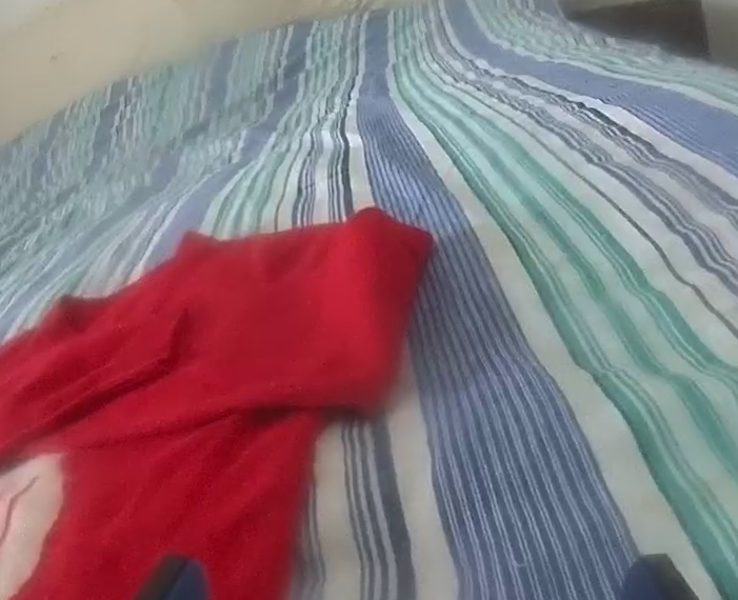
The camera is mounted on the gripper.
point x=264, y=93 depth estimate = 134 cm
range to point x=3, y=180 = 152 cm
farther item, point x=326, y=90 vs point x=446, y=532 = Point x=326, y=90
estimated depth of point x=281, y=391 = 26 cm
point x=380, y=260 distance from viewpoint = 32 cm
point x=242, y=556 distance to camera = 19 cm
